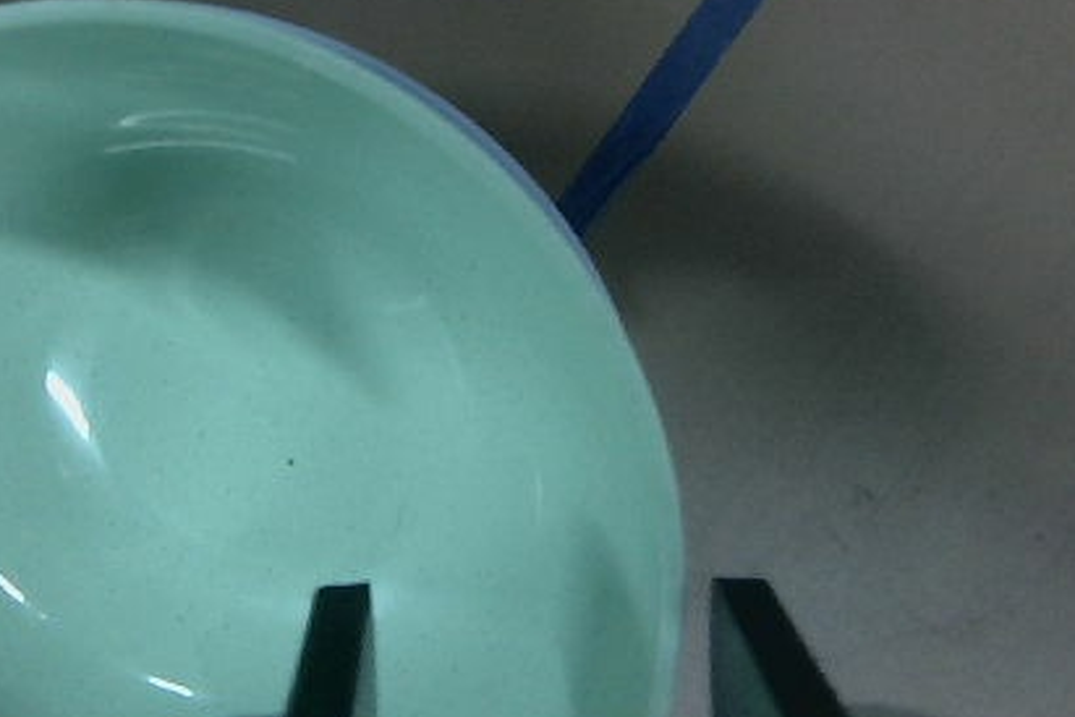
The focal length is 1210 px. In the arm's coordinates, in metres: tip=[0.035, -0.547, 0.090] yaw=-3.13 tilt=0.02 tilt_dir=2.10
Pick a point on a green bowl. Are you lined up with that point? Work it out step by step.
Green bowl: at (100, 328)
Where the gripper would land: (515, 503)
Gap right in the image: about -0.079 m
Gap up in the image: about 0.027 m
Image right, in the arm's axes = (cos(yaw), sin(yaw)) = (cos(-3.13), sin(-3.13)) = (-1.000, -0.012)
Image up, in the arm's axes = (-sin(yaw), cos(yaw)) = (0.012, -1.000)
Move = gap right * image right + gap up * image up = -0.079 * (-1.000, -0.012) + 0.027 * (0.012, -1.000) = (0.079, -0.026) m
New position = tip + move = (0.035, -0.547) + (0.079, -0.026) = (0.114, -0.573) m
Length of the move = sqrt(0.079^2 + (-0.026)^2) = 0.083 m
Lined up (within 0.02 m)? 0.083 >= 0.02, so no
